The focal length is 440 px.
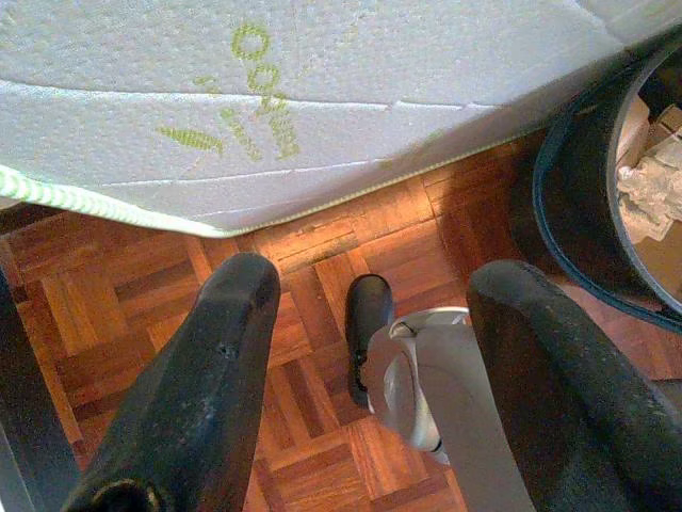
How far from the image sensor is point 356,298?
0.63 meters

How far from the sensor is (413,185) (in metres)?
0.64

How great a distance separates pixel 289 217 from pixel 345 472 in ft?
1.29

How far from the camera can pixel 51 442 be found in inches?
24.30

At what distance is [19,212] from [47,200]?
1.652ft

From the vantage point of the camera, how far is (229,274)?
0.290ft

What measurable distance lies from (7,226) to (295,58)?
0.66 m

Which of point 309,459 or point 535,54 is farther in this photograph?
point 309,459

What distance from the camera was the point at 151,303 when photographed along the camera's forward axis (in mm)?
644

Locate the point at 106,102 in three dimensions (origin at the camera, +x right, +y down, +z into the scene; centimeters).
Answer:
(-8.5, -5.5, 15.4)

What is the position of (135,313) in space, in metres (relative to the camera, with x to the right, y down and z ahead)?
(-0.309, 0.088, 0.645)

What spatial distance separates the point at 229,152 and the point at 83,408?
1.953 ft

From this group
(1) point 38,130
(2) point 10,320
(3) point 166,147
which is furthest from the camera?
(2) point 10,320

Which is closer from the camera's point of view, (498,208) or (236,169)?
(236,169)

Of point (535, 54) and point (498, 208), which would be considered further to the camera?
point (498, 208)

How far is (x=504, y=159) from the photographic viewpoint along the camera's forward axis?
637 millimetres

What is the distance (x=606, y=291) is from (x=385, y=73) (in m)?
0.34

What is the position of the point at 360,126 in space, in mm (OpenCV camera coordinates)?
(12, -83, 277)

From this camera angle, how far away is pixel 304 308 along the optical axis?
64.6 centimetres

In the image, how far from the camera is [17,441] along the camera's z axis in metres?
0.57

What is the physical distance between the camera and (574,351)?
0.216 feet

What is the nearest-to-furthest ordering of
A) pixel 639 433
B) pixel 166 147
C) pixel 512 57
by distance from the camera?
pixel 639 433, pixel 166 147, pixel 512 57

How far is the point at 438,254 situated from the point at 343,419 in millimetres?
288
